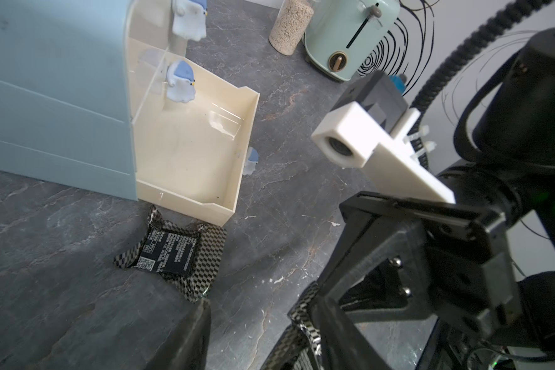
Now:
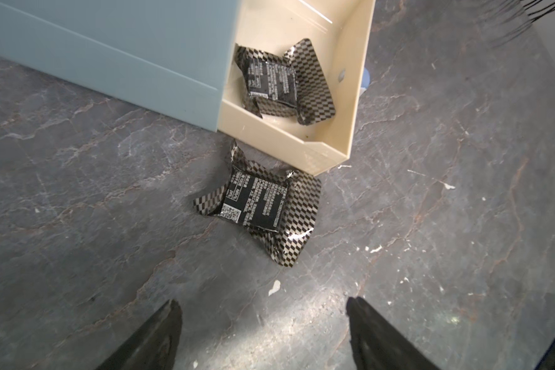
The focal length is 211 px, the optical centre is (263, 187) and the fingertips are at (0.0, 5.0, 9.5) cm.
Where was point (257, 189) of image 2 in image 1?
[170, 242]
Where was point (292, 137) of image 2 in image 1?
[193, 201]
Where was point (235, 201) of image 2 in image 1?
[150, 254]
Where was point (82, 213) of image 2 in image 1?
[4, 280]
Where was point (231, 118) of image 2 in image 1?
[148, 191]
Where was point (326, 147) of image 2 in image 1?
[217, 206]
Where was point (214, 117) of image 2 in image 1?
[133, 191]
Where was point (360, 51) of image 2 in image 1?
[246, 139]
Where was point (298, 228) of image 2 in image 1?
[206, 269]
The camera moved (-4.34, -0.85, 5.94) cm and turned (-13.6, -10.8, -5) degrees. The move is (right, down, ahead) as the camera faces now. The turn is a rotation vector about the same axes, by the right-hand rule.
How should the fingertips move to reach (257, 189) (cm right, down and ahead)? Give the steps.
Match in image 1: (170, 242)
Lens distortion: small
Corrected for the turn = (170, 242) rotated by (13.6, 10.8, 5) degrees = (214, 183)
Shift in x = 214 - 257 = -43 px
Pixels from centre = 214 - 263 = -49 px
Depth = (focal length * move right - pixels from centre * move ahead) / shift = (211 * (-4.34) - (-49) * 5.94) / (-43) = (-915.74 - (-291.06)) / (-43) = -624.68 / (-43) = 14.5 cm
Right of the camera = (x - centre x) * depth / focal length = (257 - 263) * 14.5 / 211 = -0.4 cm
Down from the camera = (y - centre y) * depth / focal length = (189 - 187) * 14.5 / 211 = 0.1 cm
From the fingertips = (right, down, depth) - fingertips = (-0.4, 0.1, 14.5) - (0.0, 5.0, 9.5) = (-0.4, -4.9, 5.0) cm
Between the fingers? no
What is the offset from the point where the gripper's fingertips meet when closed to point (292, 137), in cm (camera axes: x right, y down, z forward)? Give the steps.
Match in image 1: (193, 201)
Lens distortion: small
Corrected for the turn = (193, 201) rotated by (13.6, 10.8, 5) degrees = (236, 147)
Shift in x = 236 - 292 = -56 px
Pixels from centre = 236 - 263 = -27 px
Depth = (focal length * move right - pixels from centre * move ahead) / shift = (211 * (-4.34) - (-27) * 5.94) / (-56) = (-915.74 - (-160.38)) / (-56) = -755.36 / (-56) = 13.5 cm
Right of the camera ~ 1.8 cm
Down from the camera ~ -3.0 cm
From the fingertips = (right, down, depth) - fingertips = (1.8, -3.0, 13.5) - (0.0, 5.0, 9.5) = (1.8, -8.0, 4.0) cm
Between the fingers? no
